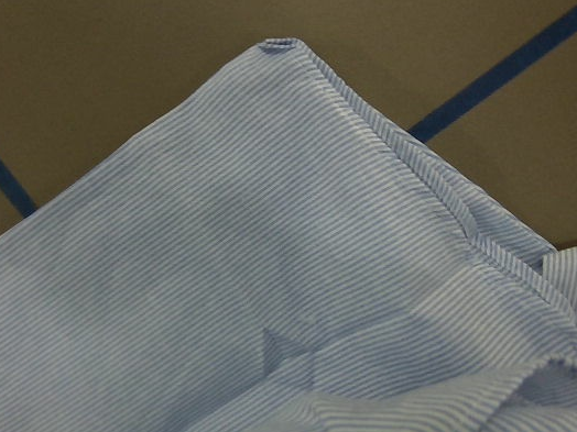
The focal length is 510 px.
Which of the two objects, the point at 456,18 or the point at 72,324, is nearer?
the point at 456,18

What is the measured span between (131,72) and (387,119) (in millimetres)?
124

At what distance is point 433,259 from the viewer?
22.5 cm

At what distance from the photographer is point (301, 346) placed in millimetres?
241

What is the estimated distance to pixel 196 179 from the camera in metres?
0.240

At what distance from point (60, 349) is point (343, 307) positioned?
0.143 meters

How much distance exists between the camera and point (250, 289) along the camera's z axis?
0.241 meters

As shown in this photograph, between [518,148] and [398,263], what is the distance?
78mm

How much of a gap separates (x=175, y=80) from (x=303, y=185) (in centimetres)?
8.1

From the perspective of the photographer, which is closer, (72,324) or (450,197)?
(450,197)

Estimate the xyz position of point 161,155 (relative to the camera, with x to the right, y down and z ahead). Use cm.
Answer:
(-6.0, -2.9, 24.3)

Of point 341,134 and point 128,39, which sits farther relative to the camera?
point 128,39

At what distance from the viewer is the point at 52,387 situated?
0.855 feet

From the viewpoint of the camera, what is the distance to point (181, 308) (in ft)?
0.821

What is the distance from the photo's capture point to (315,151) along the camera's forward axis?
227 millimetres

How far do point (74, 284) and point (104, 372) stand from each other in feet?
0.151

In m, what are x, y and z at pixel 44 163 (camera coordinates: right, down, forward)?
(-0.120, -0.026, 0.255)

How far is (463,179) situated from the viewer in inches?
9.12

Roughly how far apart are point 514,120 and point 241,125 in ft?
0.411

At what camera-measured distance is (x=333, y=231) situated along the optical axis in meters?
0.227

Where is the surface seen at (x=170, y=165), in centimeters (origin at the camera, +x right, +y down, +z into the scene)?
(-5.6, -2.4, 24.3)
